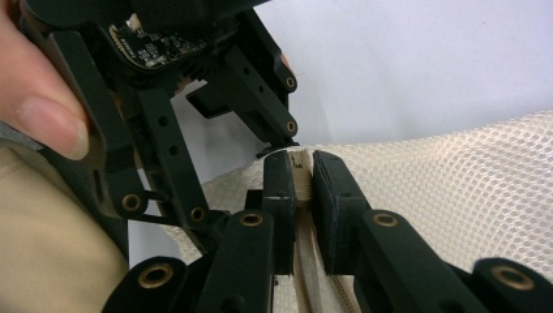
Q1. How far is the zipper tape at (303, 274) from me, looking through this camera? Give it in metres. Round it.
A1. Around 0.09 metres

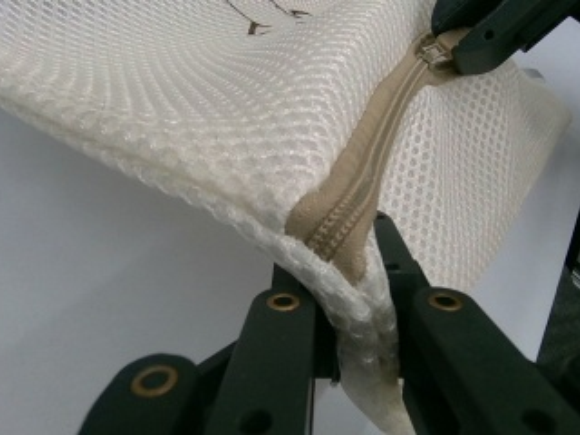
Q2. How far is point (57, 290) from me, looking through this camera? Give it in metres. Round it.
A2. Around 0.12 metres

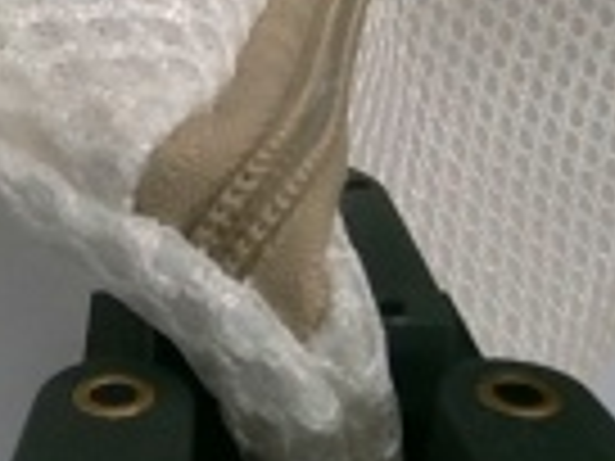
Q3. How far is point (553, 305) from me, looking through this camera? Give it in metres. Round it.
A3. Around 0.16 metres

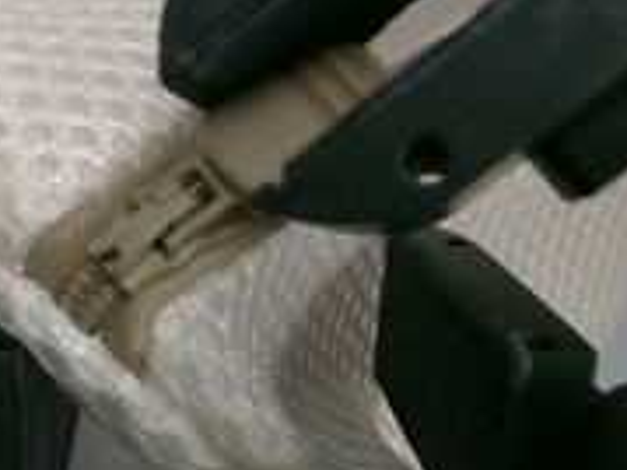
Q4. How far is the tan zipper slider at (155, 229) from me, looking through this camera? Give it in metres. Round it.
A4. Around 0.07 metres

